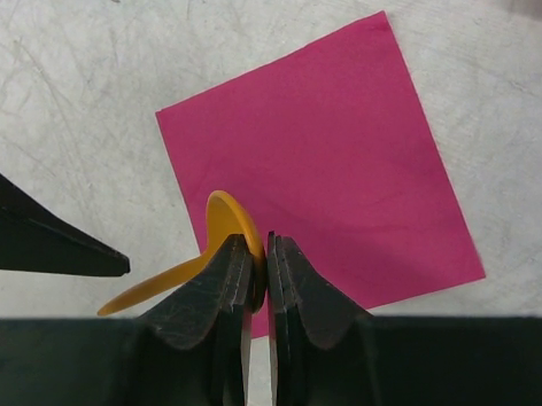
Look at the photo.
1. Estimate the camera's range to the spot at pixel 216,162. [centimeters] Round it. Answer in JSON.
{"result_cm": 37}
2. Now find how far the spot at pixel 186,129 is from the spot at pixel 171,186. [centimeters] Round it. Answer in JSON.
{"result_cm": 5}
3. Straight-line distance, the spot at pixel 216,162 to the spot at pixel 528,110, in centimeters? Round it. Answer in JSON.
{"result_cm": 23}
